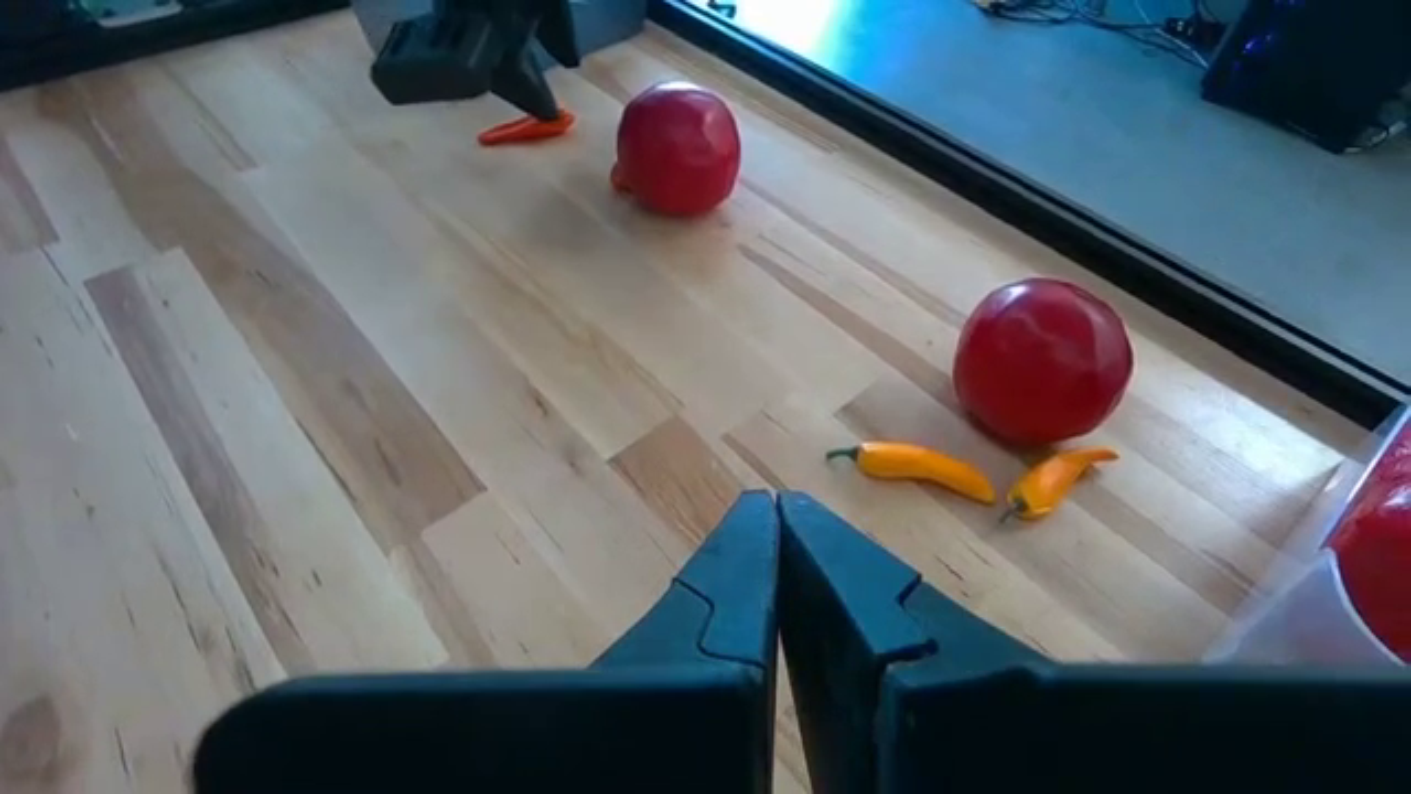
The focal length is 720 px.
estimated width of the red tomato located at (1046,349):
6.5 cm
